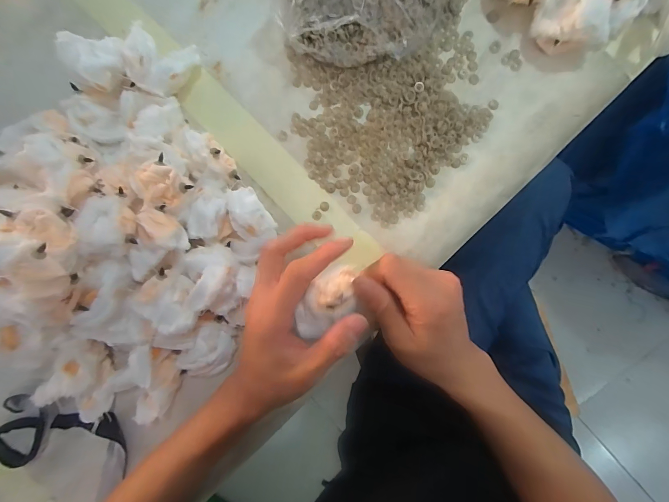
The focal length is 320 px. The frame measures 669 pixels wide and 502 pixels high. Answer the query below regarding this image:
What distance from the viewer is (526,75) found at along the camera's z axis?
0.30 meters

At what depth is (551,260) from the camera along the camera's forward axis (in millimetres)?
997

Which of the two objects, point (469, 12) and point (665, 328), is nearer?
point (469, 12)

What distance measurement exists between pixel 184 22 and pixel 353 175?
0.784 ft

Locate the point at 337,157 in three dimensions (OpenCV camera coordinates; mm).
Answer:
(3, -91, 313)

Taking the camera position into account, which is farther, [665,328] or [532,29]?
[665,328]

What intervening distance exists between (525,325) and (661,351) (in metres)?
0.93

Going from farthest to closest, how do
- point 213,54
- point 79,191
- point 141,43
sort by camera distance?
point 213,54 > point 141,43 > point 79,191

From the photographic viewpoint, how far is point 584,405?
3.438ft

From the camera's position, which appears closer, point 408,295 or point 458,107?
point 408,295

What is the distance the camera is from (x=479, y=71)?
0.989 ft

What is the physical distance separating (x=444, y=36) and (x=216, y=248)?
11.39 inches

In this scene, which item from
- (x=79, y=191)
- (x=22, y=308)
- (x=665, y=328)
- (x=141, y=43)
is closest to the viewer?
(x=22, y=308)

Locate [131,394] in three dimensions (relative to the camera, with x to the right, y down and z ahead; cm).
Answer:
(-22.2, 15.7, 34.3)

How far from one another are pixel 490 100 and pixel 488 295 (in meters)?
0.23

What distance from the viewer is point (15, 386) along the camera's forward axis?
13.78 inches

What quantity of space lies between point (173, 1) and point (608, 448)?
1.53m

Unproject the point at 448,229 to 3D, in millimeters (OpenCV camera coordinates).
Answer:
(107, -20, 307)

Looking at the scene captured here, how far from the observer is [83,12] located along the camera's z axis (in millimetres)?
340

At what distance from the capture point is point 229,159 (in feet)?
1.01

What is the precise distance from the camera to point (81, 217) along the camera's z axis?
24.4 cm

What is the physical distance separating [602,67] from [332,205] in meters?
0.27

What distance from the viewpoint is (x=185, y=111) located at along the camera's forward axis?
327 millimetres
